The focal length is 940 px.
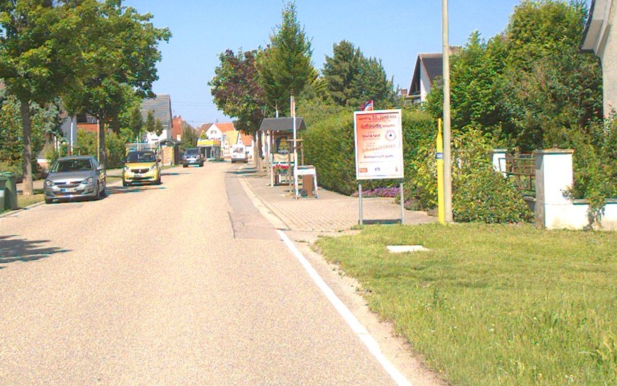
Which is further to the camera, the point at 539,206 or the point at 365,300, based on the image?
the point at 539,206

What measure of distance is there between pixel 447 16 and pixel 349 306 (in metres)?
10.7

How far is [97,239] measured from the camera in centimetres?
1654

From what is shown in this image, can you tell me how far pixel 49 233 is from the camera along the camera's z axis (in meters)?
18.1

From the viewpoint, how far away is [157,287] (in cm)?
1071

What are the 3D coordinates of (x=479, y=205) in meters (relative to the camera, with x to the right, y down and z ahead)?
(3.31, 0.22, 18.74)

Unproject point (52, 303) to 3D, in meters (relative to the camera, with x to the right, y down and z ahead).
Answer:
(-2.60, 1.08, 9.43)

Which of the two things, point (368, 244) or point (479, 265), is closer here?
point (479, 265)

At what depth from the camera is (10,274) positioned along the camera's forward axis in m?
12.0

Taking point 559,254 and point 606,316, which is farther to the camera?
point 559,254

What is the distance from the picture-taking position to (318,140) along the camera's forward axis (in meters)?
36.3

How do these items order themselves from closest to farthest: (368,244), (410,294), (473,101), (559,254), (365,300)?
(410,294) → (365,300) → (559,254) → (368,244) → (473,101)

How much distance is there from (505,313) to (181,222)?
12.3m

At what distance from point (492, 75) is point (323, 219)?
41.6ft

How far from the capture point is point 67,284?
10824mm

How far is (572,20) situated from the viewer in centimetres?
3041

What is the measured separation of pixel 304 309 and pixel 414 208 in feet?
43.8

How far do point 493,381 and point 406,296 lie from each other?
3.05 m

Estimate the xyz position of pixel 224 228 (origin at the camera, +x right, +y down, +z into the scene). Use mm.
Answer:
(-1704, 671, 19048)

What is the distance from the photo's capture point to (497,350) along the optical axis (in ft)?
22.9

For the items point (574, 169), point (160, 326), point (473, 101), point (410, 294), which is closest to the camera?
point (160, 326)

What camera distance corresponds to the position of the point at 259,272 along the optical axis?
12.2 m

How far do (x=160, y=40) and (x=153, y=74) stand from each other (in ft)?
12.1
